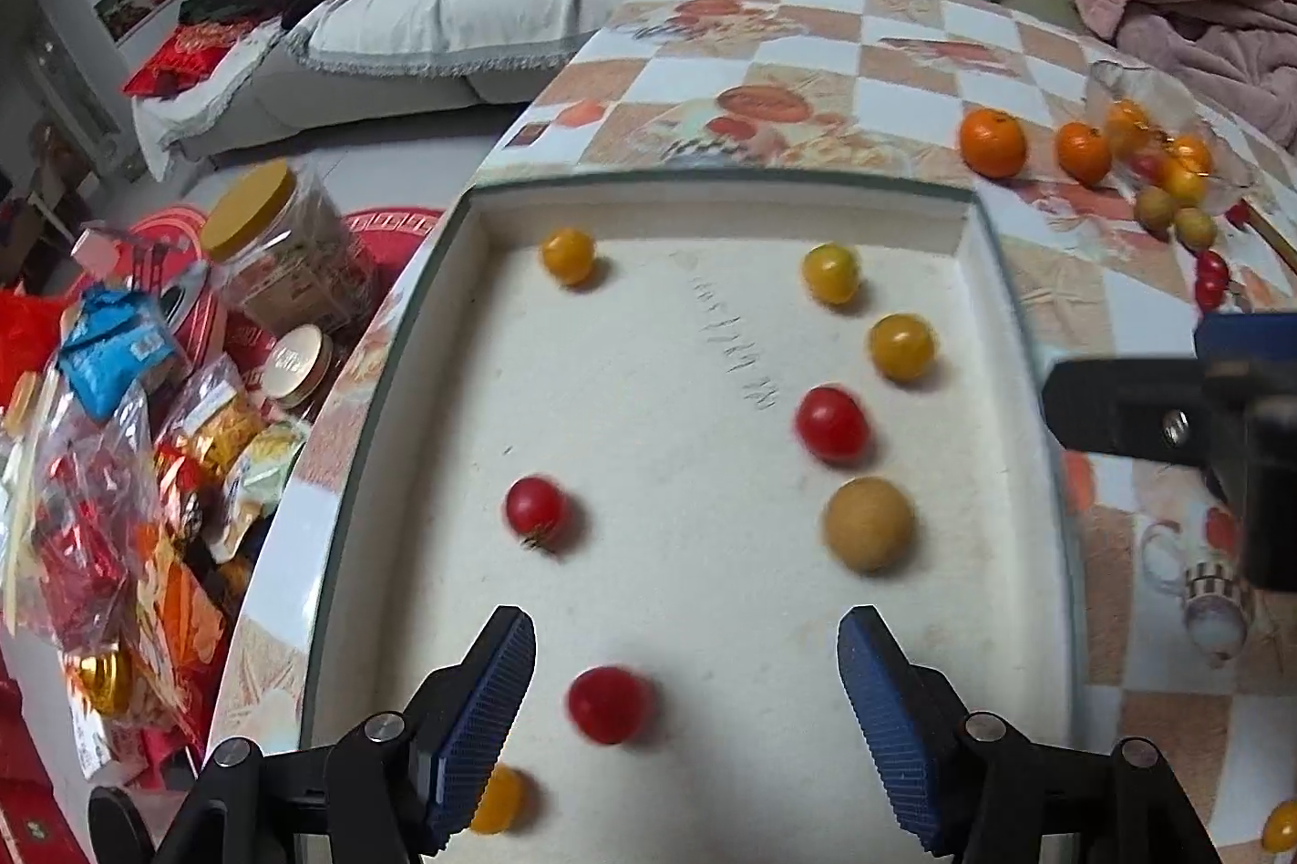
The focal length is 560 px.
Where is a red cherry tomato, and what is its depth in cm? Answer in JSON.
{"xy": [834, 427], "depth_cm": 15.8}
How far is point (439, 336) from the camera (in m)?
0.19
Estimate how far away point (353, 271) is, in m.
0.44
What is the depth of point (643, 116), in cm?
26.5
